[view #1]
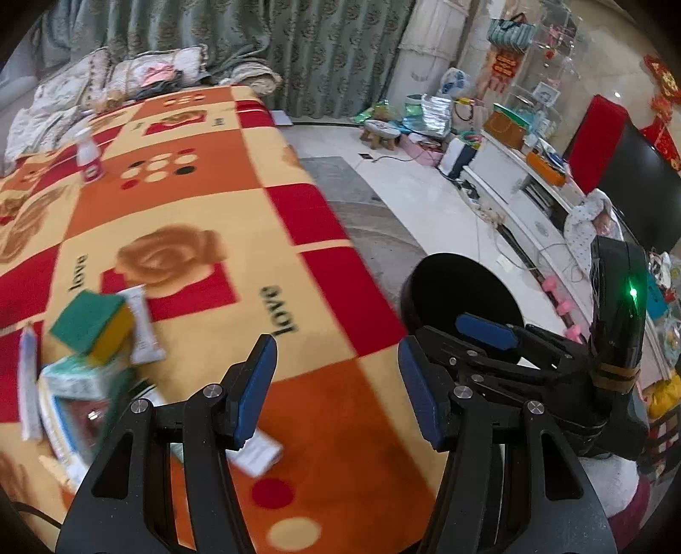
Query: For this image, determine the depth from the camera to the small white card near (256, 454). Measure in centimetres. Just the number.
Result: 14.1
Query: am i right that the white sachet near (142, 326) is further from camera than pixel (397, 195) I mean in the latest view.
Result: No
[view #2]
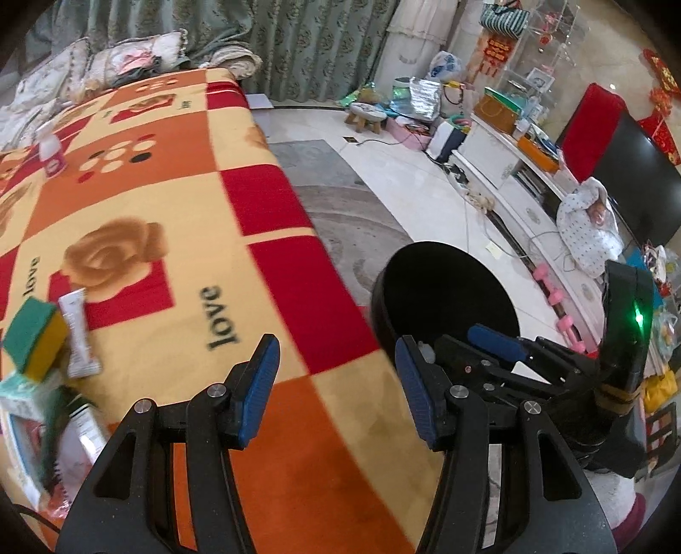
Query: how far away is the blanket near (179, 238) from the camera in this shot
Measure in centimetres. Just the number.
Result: 22.5
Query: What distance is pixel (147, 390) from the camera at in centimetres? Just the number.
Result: 14.4
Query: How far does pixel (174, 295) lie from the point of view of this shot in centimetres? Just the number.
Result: 19.2
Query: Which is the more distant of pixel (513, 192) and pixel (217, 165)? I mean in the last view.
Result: pixel (513, 192)
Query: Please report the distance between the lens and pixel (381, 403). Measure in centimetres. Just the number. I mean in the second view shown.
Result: 18.6
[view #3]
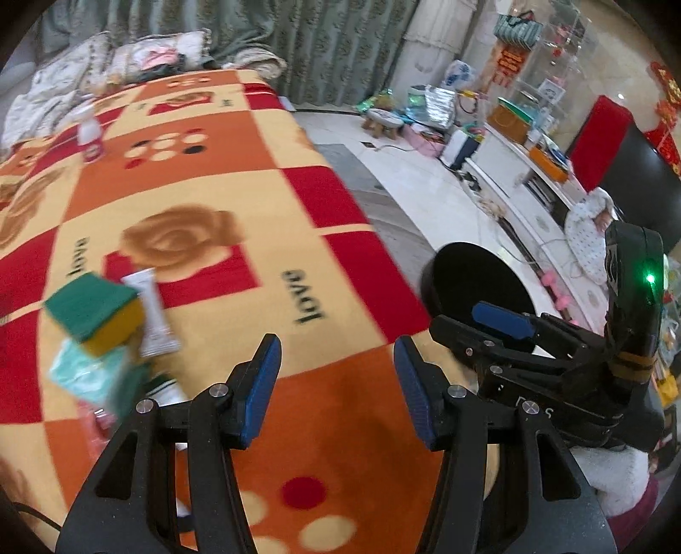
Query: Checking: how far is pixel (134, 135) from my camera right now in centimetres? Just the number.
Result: 33.9
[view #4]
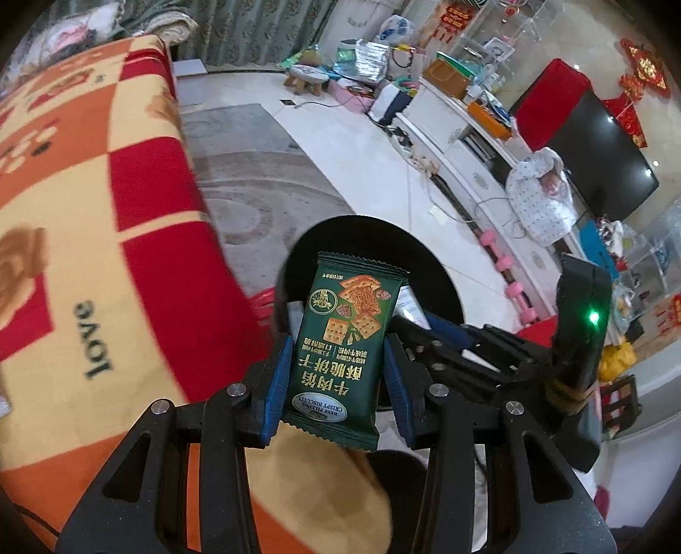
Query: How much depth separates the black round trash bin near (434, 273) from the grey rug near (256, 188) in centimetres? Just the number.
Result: 58.0
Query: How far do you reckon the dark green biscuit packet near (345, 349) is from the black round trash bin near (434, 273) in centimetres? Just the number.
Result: 22.5
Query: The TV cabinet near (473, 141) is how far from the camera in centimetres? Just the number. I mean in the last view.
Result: 123.0
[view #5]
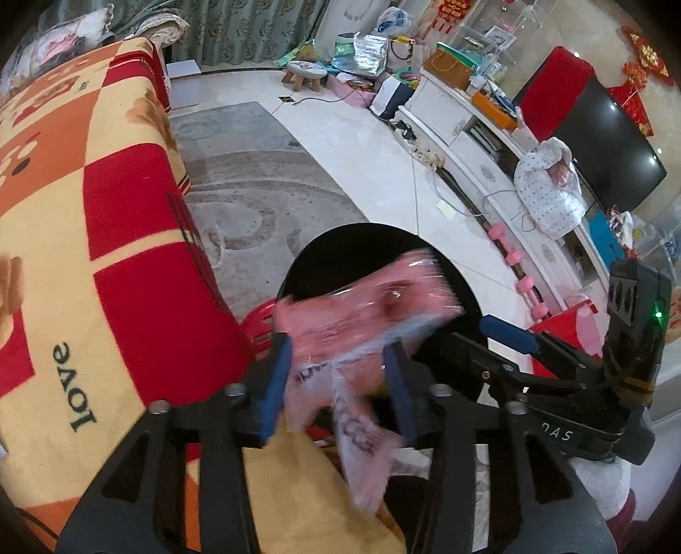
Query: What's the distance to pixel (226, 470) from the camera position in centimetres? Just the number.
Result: 4.7
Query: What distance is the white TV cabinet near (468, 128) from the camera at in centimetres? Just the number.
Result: 117.9
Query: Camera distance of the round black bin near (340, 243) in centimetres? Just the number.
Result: 24.1
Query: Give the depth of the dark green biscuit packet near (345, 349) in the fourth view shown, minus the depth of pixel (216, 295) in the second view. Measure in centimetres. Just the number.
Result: -9.2
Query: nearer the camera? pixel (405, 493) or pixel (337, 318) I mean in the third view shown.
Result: pixel (405, 493)
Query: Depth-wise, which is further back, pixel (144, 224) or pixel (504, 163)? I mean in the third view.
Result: pixel (504, 163)
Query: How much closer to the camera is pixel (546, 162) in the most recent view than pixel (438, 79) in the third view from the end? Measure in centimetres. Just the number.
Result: 78.1
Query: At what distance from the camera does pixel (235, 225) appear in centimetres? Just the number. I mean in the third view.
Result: 26.5
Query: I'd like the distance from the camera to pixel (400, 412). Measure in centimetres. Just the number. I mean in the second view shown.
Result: 18.5
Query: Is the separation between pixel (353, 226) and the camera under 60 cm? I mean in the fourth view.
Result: Yes
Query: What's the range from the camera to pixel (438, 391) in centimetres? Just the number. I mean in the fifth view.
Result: 7.7
